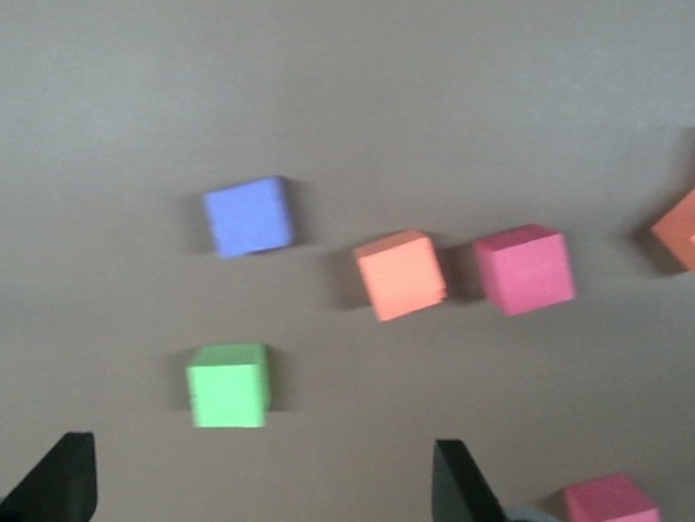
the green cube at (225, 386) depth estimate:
51.3 cm
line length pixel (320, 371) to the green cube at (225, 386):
10.4 cm
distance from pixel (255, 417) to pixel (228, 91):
30.0 cm
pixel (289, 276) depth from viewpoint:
55.6 cm
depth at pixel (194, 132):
52.5 cm
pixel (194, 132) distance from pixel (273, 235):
13.2 cm
